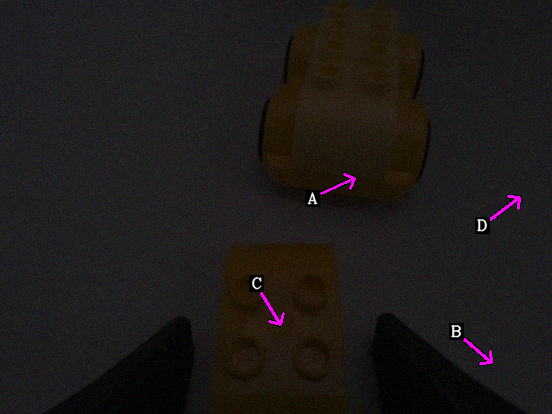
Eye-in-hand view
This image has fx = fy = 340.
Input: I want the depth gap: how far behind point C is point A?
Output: From the camera, point A is more distant than point C by 2.9 cm.
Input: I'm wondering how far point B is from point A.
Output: In the real scene, point A and point B are separated by 6.8 cm, point to point.
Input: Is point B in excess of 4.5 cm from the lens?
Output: Yes
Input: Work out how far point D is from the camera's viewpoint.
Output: From the look of it, point D is 13.3 cm from the camera.
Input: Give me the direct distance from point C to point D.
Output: The actual distance between point C and point D is close to 11.2 cm.
